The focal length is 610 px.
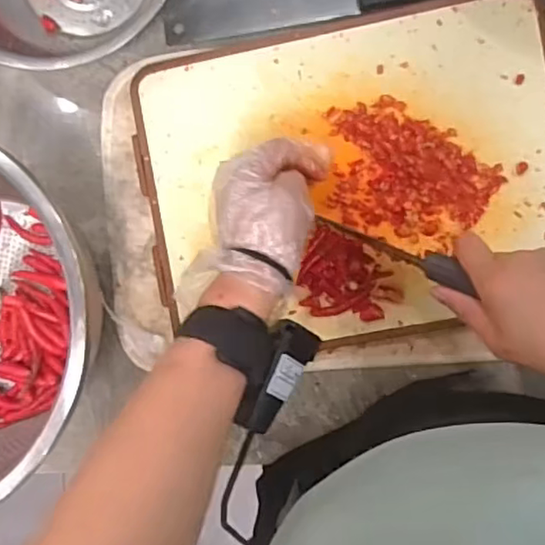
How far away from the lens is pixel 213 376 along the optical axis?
353mm

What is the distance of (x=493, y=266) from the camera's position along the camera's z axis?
14.59 inches

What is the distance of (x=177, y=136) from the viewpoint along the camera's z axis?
20.42 inches

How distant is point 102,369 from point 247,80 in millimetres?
278

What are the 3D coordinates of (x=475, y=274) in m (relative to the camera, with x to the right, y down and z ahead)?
(0.128, 0.001, 0.382)

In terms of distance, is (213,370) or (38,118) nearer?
(213,370)

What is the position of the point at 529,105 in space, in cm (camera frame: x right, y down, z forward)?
(20.5, -13.3, 47.5)

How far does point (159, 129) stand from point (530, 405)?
0.364m

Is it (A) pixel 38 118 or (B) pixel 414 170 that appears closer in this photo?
(B) pixel 414 170

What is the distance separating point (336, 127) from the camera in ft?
1.627

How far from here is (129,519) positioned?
0.300 metres

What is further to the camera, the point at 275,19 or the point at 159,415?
the point at 275,19

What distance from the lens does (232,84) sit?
0.508m

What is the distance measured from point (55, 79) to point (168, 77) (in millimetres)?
112

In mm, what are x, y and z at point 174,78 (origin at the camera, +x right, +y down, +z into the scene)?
(-82, -164, 516)

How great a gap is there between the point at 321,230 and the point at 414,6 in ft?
0.652

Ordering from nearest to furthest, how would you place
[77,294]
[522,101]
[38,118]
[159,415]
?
[159,415] → [77,294] → [522,101] → [38,118]

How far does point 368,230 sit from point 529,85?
172mm

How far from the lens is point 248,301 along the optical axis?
37.6cm

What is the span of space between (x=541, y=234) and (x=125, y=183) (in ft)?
1.147

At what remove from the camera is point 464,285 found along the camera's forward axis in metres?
0.392

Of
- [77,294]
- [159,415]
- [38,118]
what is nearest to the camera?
[159,415]

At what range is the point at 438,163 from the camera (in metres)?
0.476
